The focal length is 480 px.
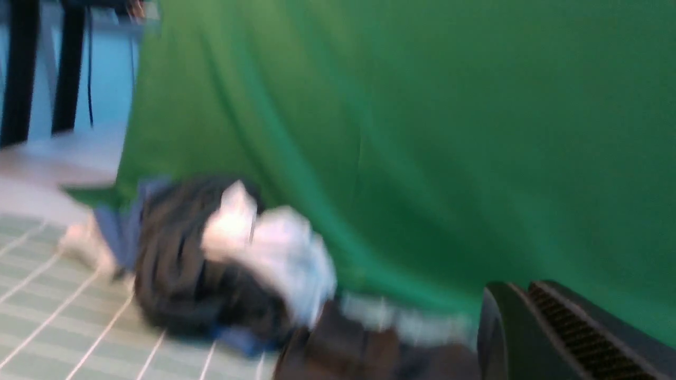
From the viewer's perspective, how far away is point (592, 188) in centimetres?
66.4

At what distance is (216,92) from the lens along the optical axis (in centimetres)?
64.9

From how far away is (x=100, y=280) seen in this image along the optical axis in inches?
19.53

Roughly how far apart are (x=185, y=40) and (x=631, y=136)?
2.003ft

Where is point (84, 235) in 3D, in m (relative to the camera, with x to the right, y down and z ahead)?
(-0.276, 0.043, 0.518)

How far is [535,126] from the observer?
2.105 ft

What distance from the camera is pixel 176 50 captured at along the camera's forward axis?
25.34 inches

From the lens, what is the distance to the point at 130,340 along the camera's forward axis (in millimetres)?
424

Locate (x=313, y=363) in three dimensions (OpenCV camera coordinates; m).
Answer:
(-0.025, 0.162, 0.463)

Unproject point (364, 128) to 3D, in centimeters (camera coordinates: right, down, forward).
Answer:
(3.4, -9.2, 65.0)

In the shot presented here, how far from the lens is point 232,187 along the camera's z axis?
0.559 meters

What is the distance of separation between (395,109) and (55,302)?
44.6 centimetres

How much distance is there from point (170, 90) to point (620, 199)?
643 mm

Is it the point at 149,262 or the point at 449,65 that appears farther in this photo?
the point at 449,65

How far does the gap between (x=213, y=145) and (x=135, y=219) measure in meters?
0.177

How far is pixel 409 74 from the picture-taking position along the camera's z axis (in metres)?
0.627

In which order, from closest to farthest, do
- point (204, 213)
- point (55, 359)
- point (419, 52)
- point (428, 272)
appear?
point (55, 359)
point (204, 213)
point (419, 52)
point (428, 272)

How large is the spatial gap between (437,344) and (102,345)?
0.370m

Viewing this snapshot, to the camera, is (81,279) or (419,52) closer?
(81,279)

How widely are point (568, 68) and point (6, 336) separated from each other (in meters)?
0.669

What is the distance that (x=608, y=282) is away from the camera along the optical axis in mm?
700

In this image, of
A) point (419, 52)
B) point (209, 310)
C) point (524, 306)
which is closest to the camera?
point (524, 306)

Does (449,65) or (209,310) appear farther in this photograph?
(449,65)
